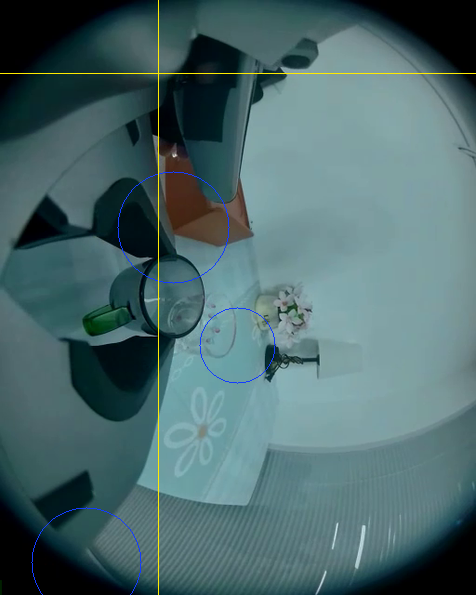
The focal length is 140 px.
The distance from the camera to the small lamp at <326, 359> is 44cm.
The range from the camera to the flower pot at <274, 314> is 45cm.
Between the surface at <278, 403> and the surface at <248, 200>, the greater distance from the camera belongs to the surface at <278, 403>.
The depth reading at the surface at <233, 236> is 25cm.
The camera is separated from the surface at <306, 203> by 41cm.
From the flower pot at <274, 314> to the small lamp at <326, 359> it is 26cm.
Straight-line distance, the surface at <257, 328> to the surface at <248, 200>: 48cm.
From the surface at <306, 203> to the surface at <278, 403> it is 100cm.
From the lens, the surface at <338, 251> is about 42cm away.
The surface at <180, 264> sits 10cm from the camera.
